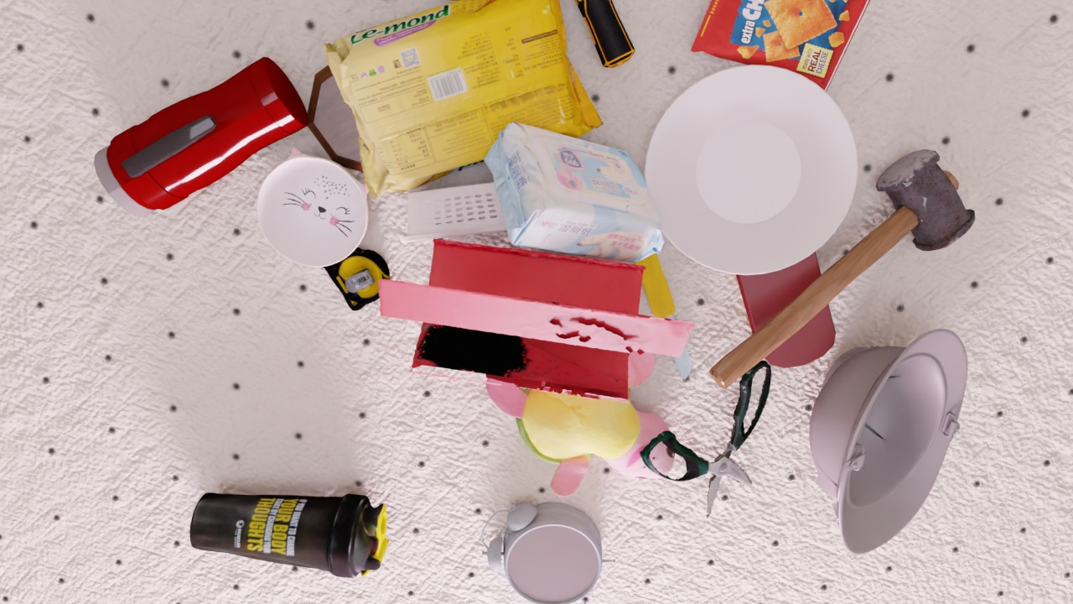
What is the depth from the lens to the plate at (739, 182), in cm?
78.2
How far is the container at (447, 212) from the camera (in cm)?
80.2
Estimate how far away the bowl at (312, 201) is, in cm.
81.4
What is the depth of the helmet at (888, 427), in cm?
85.2
